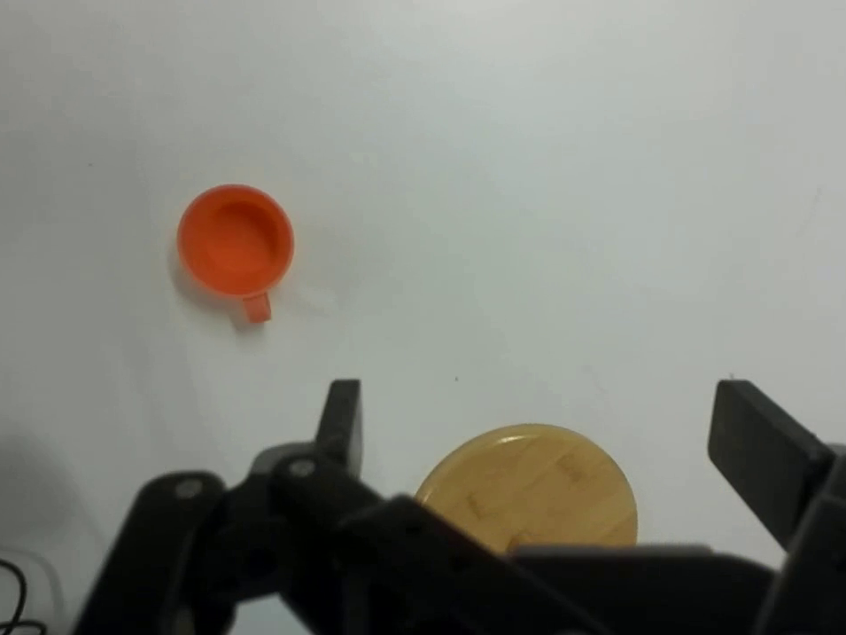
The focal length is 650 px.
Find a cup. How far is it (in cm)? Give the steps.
Position in the image: (235, 242)
Edges: (178, 226), (288, 269)
Apparent span = sqrt((288 - 178)**2 + (269 - 226)**2) = 118 px
Real span ~ 6.2 cm
Distance = focal length * real span / apparent span = 650 * 6.2 / 118 = 34.2 cm
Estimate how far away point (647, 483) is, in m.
0.458
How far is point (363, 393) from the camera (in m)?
0.409
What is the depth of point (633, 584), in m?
0.089
